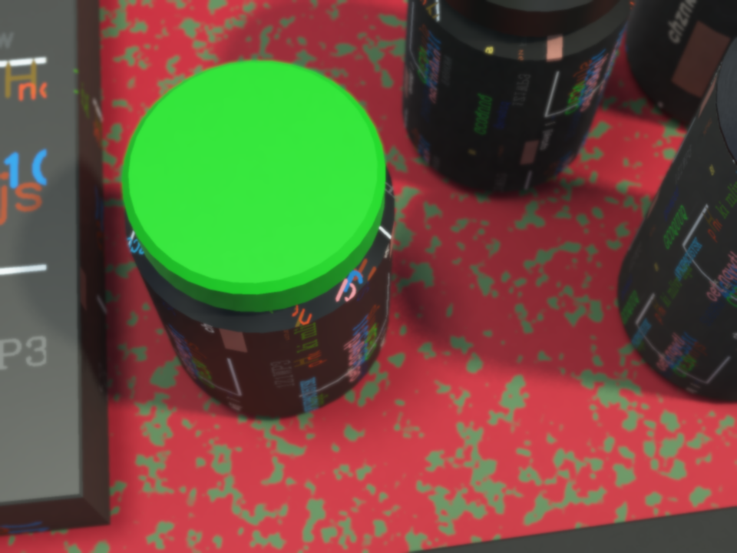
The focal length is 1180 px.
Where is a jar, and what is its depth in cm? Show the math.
Position in the image: (263, 233)
Endpoints: (141, 274), (395, 201)
Size in pixels = sqrt((395 - 141)^2 + (274 - 201)^2) = 264 px
Physical size ≈ 6.6 cm
Depth = focal length * physical size / size in pixels = 1180 * 6.6 / 264 = 29.5 cm
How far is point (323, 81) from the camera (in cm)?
29.0
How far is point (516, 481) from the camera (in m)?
0.351
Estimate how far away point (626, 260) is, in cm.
36.1
